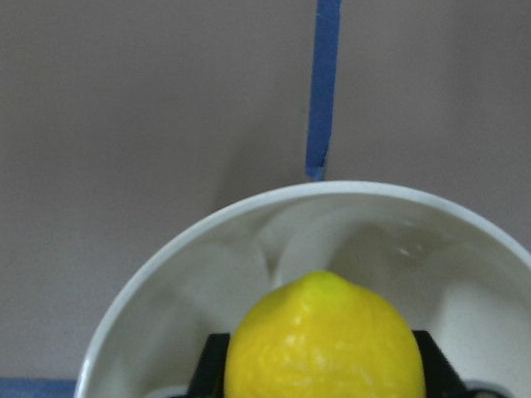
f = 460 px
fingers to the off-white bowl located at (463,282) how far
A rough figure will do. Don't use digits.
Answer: Seventy-eight millimetres.
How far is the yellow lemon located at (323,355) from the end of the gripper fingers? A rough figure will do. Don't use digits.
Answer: Forty-three millimetres.
